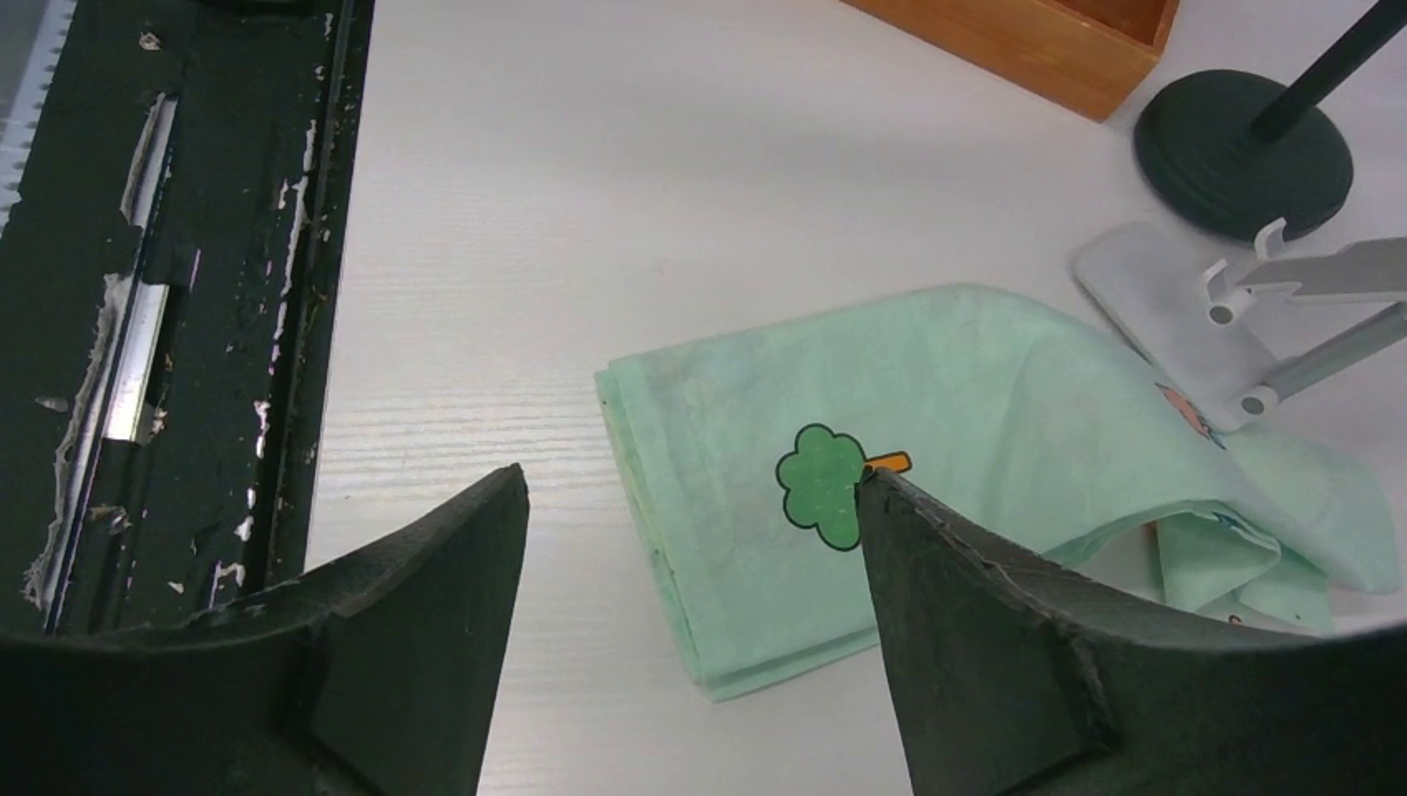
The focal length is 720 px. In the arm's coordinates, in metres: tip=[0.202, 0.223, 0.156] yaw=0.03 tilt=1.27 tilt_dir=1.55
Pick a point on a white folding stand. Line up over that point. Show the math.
White folding stand: at (1175, 305)
Where the gripper would land: (638, 580)
Gap right in the image ≈ 0.265 m
Gap up in the image ≈ 0.138 m
Image right, in the arm's axes = (cos(yaw), sin(yaw)) = (cos(0.03), sin(0.03)) = (1.000, 0.030)
Image up, in the arm's axes = (-sin(yaw), cos(yaw)) = (-0.030, 1.000)
Move = gap right · image right + gap up · image up = 0.265 · (1.000, 0.030) + 0.138 · (-0.030, 1.000) = (0.261, 0.146) m
Target = tip + move = (0.202, 0.223) + (0.261, 0.146) = (0.463, 0.369) m
Distance to move = √(0.261² + 0.146²) = 0.299 m
Lined up before moving (within 0.02 m)? 0.299 ≥ 0.02, so no
